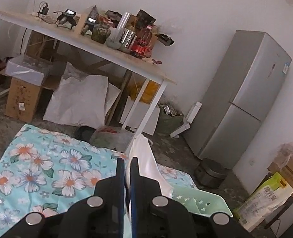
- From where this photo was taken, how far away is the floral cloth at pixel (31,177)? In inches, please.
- 12.8 in
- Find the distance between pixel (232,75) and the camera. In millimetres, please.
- 2059 mm
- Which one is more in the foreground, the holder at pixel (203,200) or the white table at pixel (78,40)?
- The holder
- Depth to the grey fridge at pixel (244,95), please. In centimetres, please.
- 192.2 cm
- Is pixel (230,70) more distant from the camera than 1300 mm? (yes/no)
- Yes
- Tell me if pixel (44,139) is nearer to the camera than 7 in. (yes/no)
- No
